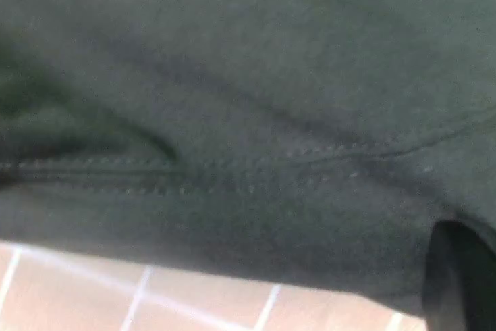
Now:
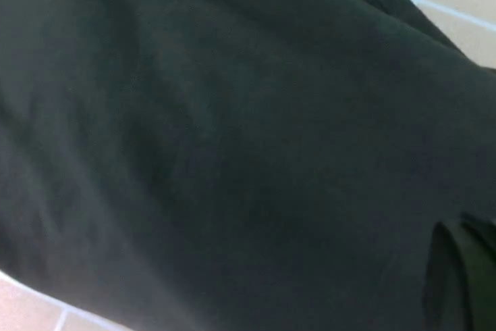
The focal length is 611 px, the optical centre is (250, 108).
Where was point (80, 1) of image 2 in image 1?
out of view
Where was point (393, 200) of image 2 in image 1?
out of view
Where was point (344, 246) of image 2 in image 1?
out of view
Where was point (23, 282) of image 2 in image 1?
out of view
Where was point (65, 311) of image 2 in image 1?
out of view
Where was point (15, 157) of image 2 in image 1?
out of view
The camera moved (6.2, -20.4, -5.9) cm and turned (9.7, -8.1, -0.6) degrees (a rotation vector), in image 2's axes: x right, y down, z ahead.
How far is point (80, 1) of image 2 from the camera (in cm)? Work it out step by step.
Same point in image 1: out of view, so can't triangulate
Depth by eye ≈ 29.6 cm
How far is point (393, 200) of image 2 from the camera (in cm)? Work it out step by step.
Same point in image 1: out of view, so can't triangulate
Depth by eye ≈ 26.7 cm
